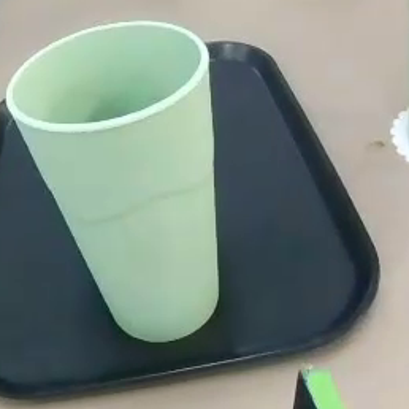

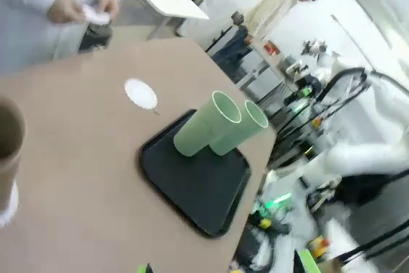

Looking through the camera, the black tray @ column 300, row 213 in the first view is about 0.368m away.
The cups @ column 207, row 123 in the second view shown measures 0.070m across.
